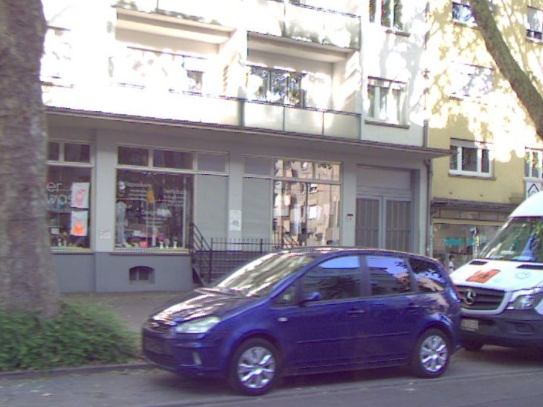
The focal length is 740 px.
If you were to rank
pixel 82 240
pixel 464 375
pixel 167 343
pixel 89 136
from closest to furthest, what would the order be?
1. pixel 167 343
2. pixel 464 375
3. pixel 89 136
4. pixel 82 240

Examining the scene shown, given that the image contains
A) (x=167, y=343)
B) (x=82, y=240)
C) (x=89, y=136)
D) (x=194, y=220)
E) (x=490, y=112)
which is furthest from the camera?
(x=490, y=112)

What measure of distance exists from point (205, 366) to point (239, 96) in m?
15.7

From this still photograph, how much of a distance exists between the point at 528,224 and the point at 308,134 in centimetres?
1052

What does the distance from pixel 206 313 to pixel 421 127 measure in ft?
67.8

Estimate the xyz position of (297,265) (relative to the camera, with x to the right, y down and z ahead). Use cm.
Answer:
(29, 69, 854)

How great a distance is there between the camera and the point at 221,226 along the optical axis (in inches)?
898

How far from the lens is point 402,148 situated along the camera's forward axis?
2546cm

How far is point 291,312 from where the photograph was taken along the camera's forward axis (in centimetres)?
823

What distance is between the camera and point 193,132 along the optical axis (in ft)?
73.1

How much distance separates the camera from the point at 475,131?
28.9 metres

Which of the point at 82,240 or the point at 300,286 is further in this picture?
the point at 82,240

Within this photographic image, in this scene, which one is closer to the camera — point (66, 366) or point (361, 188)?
point (66, 366)

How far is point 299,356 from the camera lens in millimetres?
8355

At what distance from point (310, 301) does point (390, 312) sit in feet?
3.86

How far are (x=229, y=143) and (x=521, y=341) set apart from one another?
541 inches

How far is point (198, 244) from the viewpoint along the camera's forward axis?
72.7 ft

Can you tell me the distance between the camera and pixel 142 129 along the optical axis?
70.2ft

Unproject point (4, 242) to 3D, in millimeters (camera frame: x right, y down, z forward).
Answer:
(-3325, 469, 9026)

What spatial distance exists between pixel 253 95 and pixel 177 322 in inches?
711

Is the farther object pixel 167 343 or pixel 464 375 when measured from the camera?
pixel 464 375

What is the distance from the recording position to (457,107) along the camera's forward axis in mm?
28419

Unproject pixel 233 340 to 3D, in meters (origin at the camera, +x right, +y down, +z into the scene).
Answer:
(-0.42, 1.42, 7.88)
